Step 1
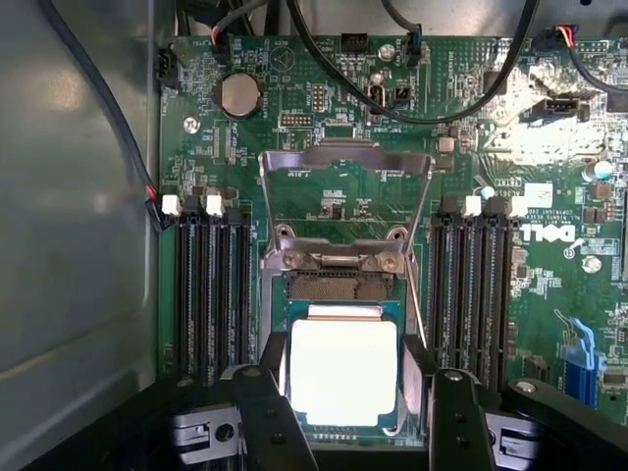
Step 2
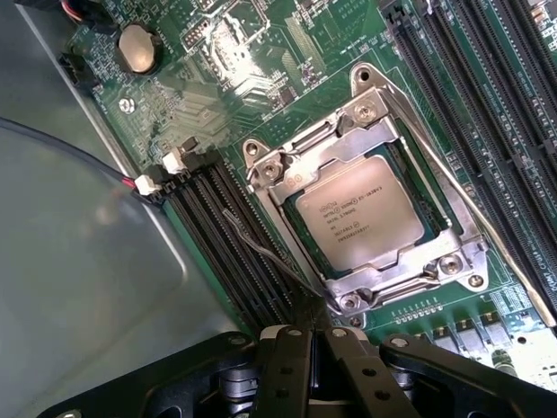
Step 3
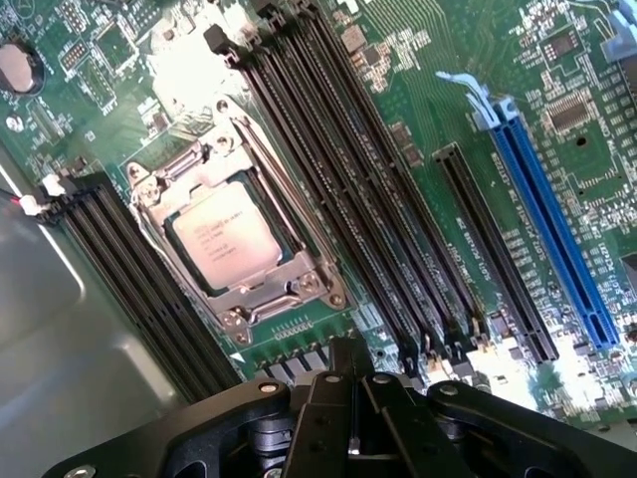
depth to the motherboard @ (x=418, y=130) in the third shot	144 mm
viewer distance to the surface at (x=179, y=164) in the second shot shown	156 mm
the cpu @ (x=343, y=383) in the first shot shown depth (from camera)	138 mm
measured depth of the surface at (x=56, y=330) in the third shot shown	189 mm
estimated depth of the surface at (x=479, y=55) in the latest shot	131 mm
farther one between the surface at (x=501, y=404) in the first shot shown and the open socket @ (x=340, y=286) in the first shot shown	The open socket @ (x=340, y=286) in the first shot shown
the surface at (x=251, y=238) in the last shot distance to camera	169 mm
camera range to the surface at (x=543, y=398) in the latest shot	166 mm
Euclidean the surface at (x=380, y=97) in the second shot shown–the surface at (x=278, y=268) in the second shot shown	91 mm
